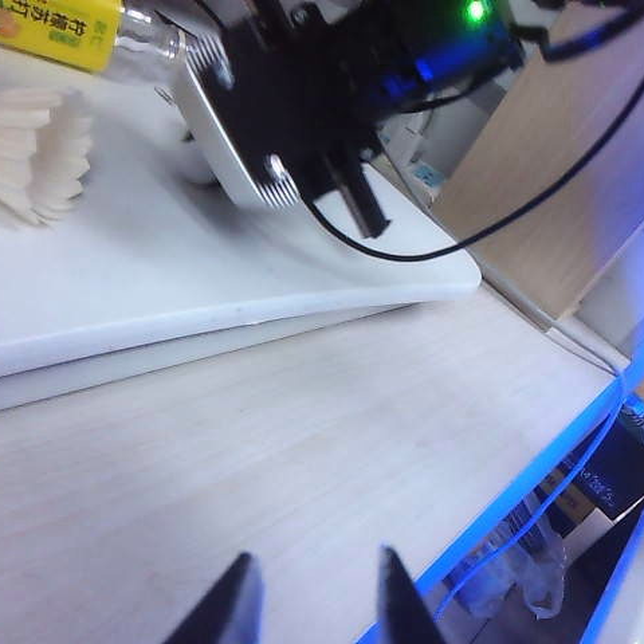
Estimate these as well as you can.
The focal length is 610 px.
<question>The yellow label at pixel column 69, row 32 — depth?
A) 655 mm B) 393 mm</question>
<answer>B) 393 mm</answer>
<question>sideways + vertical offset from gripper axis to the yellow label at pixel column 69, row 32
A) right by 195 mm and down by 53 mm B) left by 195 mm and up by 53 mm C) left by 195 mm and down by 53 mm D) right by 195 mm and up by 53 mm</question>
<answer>B) left by 195 mm and up by 53 mm</answer>
